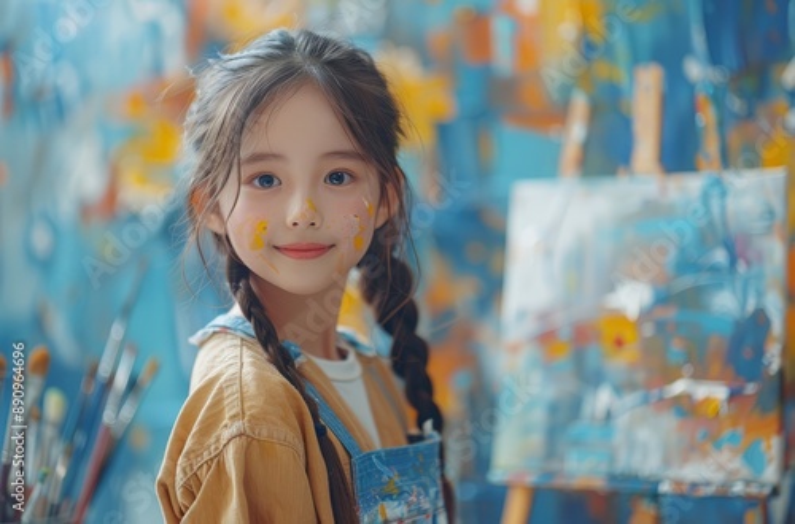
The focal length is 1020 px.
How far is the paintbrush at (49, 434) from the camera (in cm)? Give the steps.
Opposite edges: (55, 386), (32, 482)
Physical size parallel to the image plane ≈ 18.1 cm
Size in the image = √((55 - 32)² + (482 - 386)²) = 99 px
Depth = focal length × physical size / size in the image = 1020 × 18.1 / 99 = 186.5 cm
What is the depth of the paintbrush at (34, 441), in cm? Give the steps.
Opposite edges: (34, 405), (31, 487)
Physical size parallel to the image plane ≈ 14.3 cm
Size in the image = √((34 - 31)² + (487 - 405)²) = 82 px
Depth = focal length × physical size / size in the image = 1020 × 14.3 / 82 = 177.9 cm
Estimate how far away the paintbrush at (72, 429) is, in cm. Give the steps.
Opposite edges: (92, 361), (47, 515)
Physical size parallel to the image plane ≈ 30.1 cm
Size in the image = √((92 - 47)² + (515 - 361)²) = 160 px
Depth = focal length × physical size / size in the image = 1020 × 30.1 / 160 = 191.9 cm
